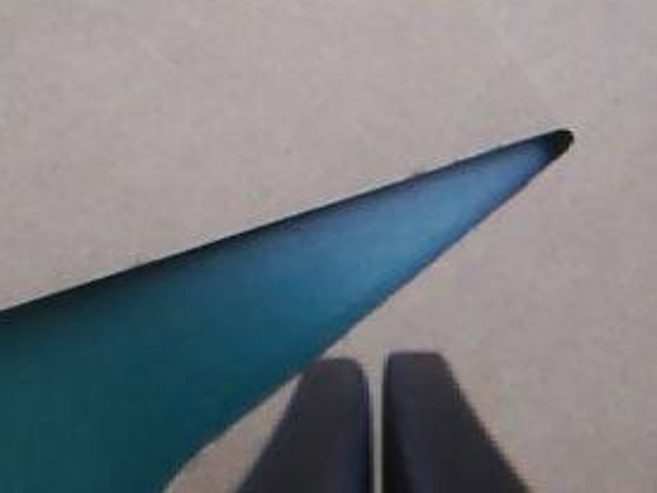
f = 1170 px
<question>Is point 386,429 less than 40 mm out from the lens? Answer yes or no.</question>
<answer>no</answer>
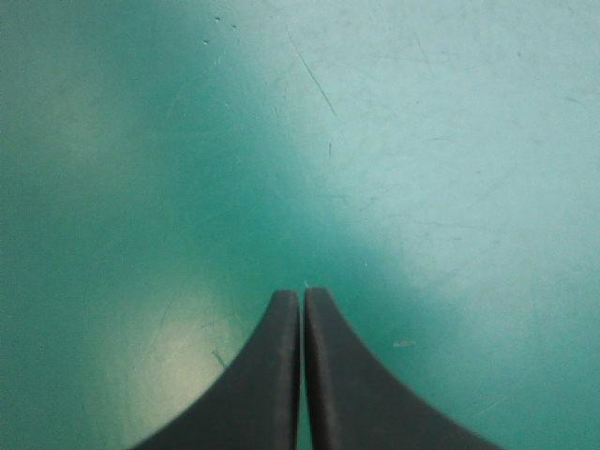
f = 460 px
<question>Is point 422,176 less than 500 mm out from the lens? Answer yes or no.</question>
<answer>yes</answer>
